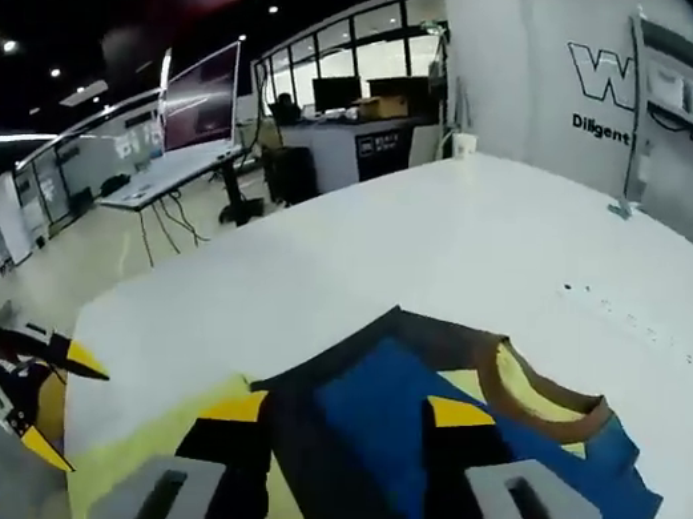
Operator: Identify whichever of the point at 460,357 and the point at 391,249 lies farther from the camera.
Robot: The point at 391,249.
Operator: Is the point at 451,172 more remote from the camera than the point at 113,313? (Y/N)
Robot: Y.
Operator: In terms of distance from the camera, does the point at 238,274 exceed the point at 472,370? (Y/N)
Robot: Y.
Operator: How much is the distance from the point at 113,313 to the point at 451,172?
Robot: Approx. 26.7 inches.
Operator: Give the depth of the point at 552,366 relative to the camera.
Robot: Approx. 6.9 inches.
